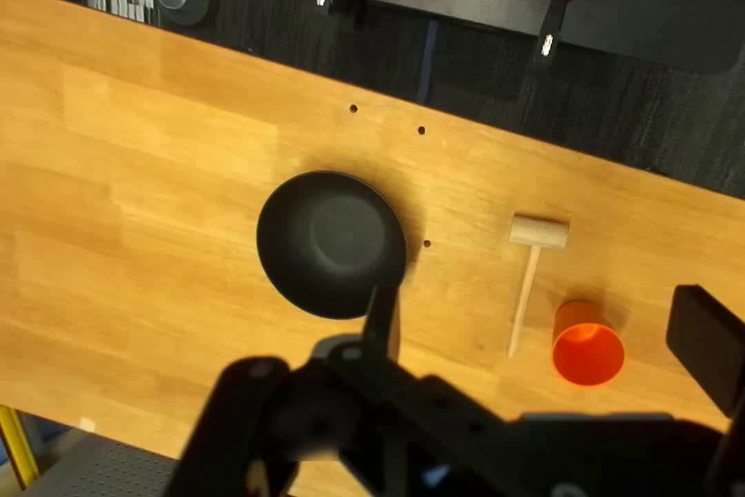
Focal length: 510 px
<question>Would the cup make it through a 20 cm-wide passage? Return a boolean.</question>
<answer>true</answer>
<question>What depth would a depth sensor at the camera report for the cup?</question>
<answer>Close to 61.5 cm.</answer>
